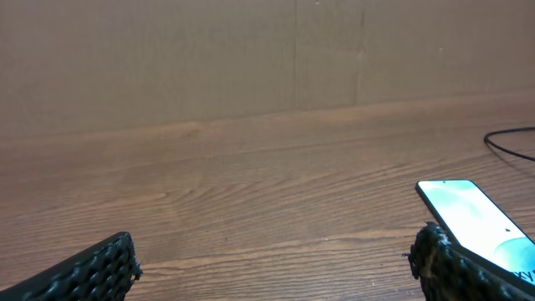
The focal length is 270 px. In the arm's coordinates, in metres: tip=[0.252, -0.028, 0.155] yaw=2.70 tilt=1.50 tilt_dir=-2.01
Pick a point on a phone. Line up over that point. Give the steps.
Phone: pixel (476, 224)
Going straight down, the gripper lands: below the image
Gap right in the image ≈ 0.229 m
Gap up in the image ≈ 0.156 m
Image right, in the arm's axes = (cos(yaw), sin(yaw)) = (cos(2.70), sin(2.70)) = (-0.904, 0.427)
Image up, in the arm's axes = (-sin(yaw), cos(yaw)) = (-0.427, -0.904)
Move = gap right · image right + gap up · image up = 0.229 · (-0.904, 0.427) + 0.156 · (-0.427, -0.904) = (-0.274, -0.043) m
Target = tip + move = (0.252, -0.028) + (-0.274, -0.043) = (-0.022, -0.071) m
Length of the move = √((-0.274)² + (-0.043)²) = 0.277 m
Lined up before the move (within 0.02 m)? 0.277 ≥ 0.02, so no
